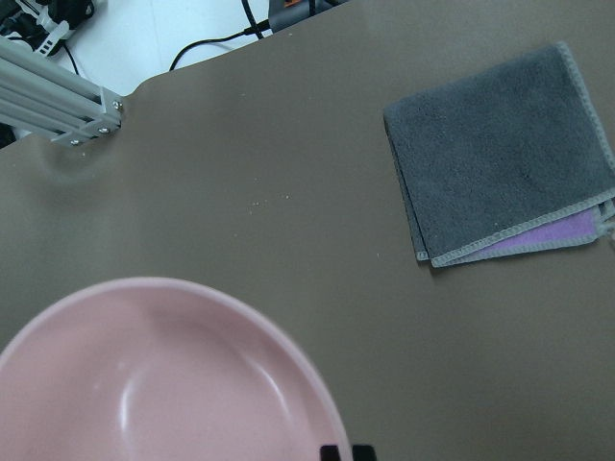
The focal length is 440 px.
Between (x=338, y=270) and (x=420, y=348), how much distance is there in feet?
0.258

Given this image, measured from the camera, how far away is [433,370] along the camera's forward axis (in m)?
0.301

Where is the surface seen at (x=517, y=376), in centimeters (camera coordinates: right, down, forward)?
(13.4, 9.4, 28.4)

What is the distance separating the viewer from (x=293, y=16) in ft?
1.402

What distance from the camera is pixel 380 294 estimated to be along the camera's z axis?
319mm

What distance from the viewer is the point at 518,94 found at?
11.45 inches

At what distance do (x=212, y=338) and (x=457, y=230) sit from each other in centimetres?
18.1

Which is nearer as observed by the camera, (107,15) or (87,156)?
(87,156)

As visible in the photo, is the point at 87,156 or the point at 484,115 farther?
the point at 87,156

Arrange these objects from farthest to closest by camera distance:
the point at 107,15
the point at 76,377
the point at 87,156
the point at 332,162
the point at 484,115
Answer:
1. the point at 107,15
2. the point at 87,156
3. the point at 332,162
4. the point at 484,115
5. the point at 76,377

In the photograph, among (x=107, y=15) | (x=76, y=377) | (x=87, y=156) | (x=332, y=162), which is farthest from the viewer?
(x=107, y=15)

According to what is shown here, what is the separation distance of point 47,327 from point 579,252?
11.63 inches

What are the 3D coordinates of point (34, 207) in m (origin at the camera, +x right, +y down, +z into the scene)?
(-0.270, -0.021, 0.436)

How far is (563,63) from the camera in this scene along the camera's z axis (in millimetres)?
280

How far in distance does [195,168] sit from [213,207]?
0.039 m

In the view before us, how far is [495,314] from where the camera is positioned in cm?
29.2

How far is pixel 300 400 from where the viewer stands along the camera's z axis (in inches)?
7.64

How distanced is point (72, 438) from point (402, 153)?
0.250 metres

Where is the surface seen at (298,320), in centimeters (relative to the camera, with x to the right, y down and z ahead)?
(-0.8, 6.9, 33.7)

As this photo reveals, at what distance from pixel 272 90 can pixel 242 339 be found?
23.3cm

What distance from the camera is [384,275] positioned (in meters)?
0.319

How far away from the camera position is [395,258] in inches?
12.50

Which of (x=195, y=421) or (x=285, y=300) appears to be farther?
(x=285, y=300)
